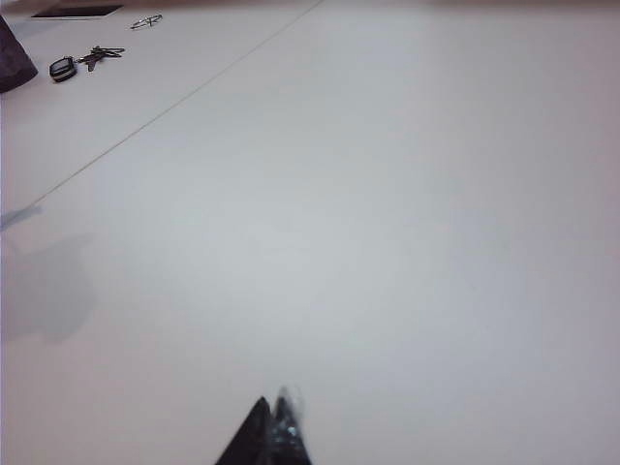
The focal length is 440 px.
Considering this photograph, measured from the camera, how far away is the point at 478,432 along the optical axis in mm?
171

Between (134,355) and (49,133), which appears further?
(49,133)

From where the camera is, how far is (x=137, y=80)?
0.543 metres

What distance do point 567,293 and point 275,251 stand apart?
155 millimetres

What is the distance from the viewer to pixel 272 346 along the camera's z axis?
8.70 inches

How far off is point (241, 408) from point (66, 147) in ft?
1.220

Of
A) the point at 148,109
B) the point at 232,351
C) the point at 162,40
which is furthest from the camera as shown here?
the point at 162,40

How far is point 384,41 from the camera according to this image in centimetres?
44.8

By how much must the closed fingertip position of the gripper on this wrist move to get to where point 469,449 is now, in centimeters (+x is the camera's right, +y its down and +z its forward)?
(6.7, 4.5, 7.1)

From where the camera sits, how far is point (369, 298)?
22.7cm

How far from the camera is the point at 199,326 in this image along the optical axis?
24.1 cm

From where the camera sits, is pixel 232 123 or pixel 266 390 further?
pixel 232 123

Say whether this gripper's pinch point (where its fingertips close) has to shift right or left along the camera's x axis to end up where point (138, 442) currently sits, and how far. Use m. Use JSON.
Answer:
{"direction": "left", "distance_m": 0.072}

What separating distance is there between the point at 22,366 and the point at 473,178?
287 millimetres

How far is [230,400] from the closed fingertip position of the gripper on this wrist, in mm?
121

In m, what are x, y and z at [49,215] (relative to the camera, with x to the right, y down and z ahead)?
(-0.218, -0.013, 0.364)

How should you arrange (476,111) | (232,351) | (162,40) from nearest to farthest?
(232,351), (476,111), (162,40)

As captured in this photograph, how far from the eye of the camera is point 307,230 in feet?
0.904

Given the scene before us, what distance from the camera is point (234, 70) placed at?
1.606 feet

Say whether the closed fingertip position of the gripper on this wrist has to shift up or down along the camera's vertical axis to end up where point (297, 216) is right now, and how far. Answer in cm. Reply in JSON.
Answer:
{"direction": "up", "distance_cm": 4.7}

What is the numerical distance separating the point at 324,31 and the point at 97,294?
38.2 centimetres

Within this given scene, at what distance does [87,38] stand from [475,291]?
2.594ft

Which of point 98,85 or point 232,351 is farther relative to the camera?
point 98,85

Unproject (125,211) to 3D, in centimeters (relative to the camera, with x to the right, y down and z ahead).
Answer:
(-14.7, -1.5, 34.1)

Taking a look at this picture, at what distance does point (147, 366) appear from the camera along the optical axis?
0.757ft

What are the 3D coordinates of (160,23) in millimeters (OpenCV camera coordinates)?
(-245, -328, 700)

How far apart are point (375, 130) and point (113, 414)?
0.251 metres
